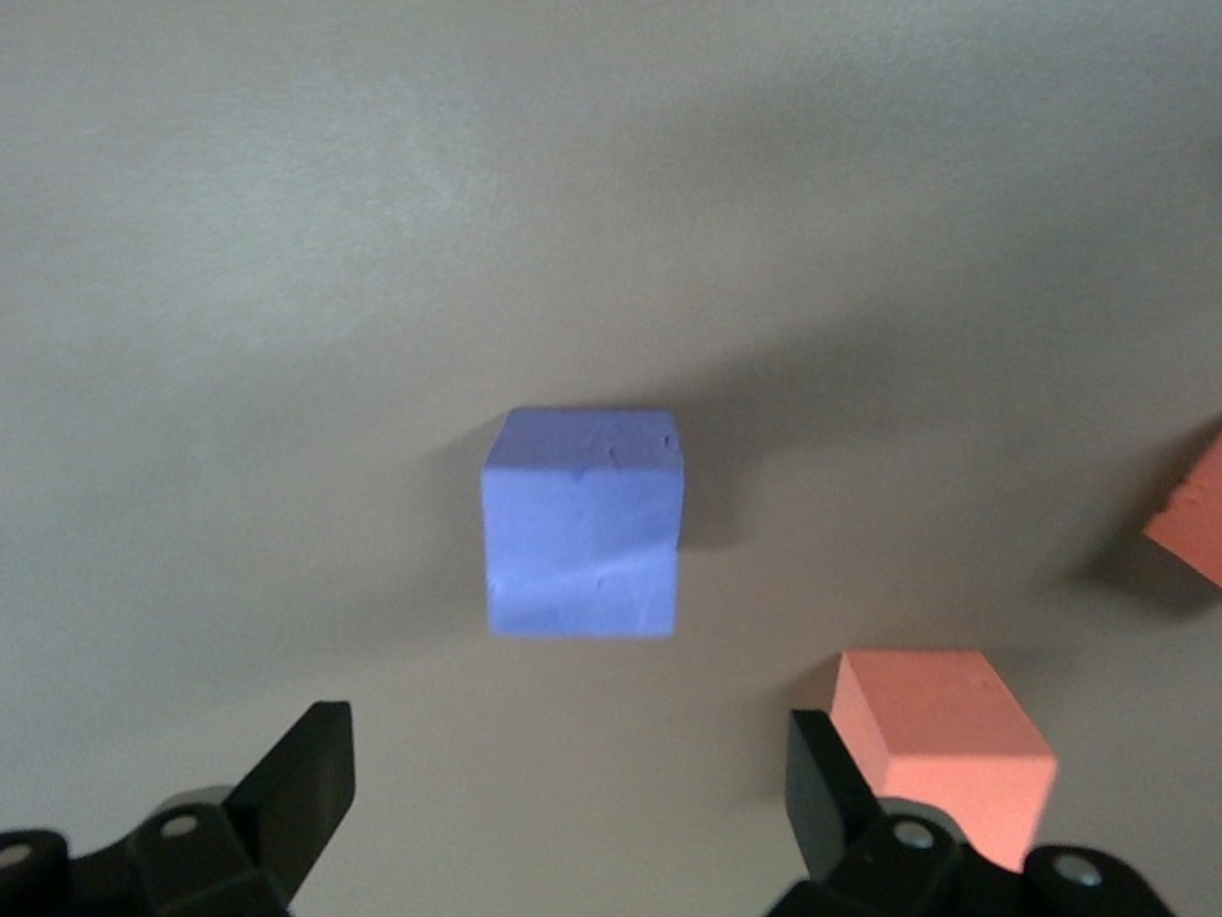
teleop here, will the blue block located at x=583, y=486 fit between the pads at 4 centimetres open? Nope.
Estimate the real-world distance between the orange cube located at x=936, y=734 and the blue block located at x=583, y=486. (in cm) Approximately 16.3 centimetres.
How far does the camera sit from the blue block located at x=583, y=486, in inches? Somewhere near 8.6 inches.
